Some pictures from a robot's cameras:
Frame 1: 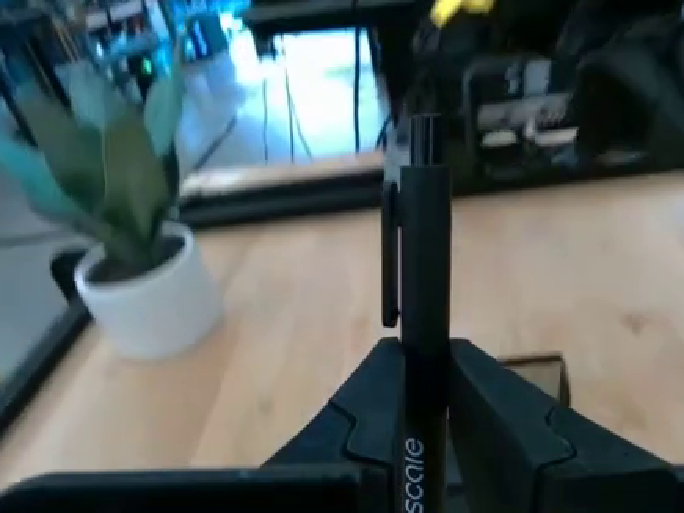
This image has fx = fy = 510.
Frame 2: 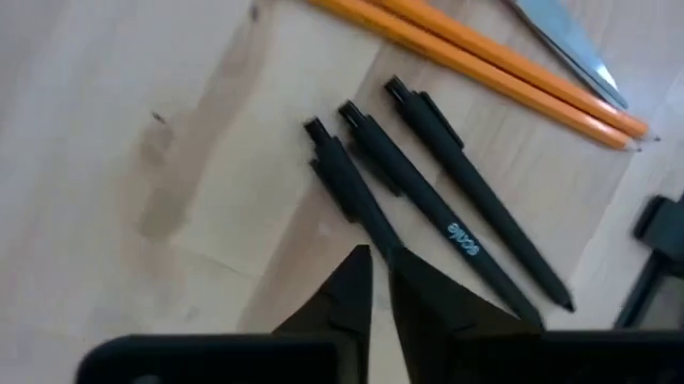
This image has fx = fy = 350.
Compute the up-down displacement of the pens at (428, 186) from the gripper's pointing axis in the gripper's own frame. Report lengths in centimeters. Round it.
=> up by 1 cm
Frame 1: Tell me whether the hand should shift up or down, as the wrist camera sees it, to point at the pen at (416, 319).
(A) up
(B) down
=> A
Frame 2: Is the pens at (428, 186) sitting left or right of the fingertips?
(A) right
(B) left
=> A
